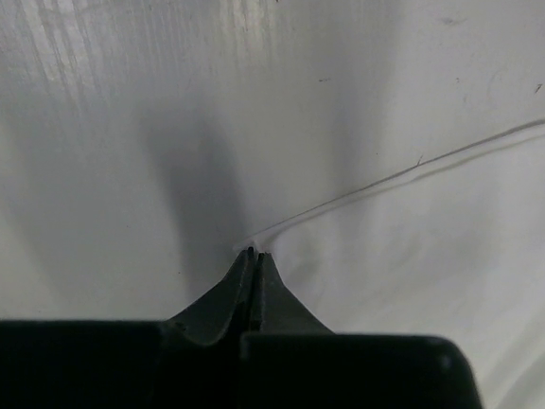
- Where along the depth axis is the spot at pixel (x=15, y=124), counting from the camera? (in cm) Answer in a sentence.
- Seen from the camera, the spot at pixel (x=15, y=124) lies at a depth of 11.5cm.
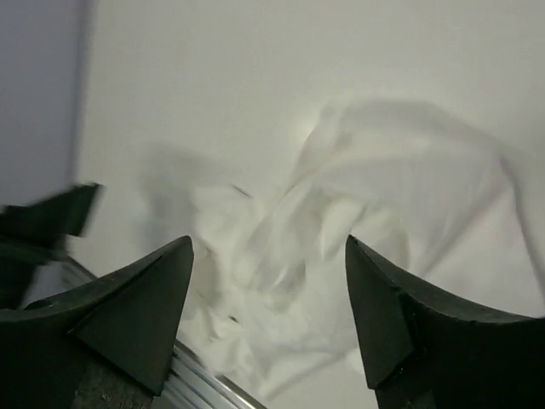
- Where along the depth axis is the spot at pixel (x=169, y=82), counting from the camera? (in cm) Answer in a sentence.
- Seen from the camera, the spot at pixel (x=169, y=82) lies at a depth of 59.4cm.
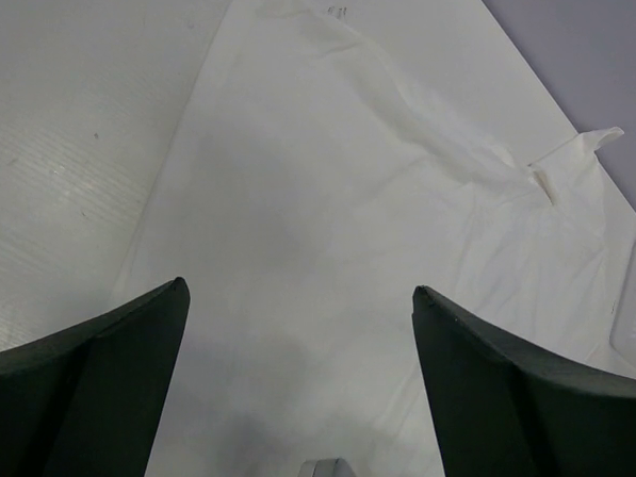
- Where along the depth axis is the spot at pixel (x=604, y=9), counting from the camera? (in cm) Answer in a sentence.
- Seen from the camera, the spot at pixel (x=604, y=9) lies at a depth of 44.9cm.
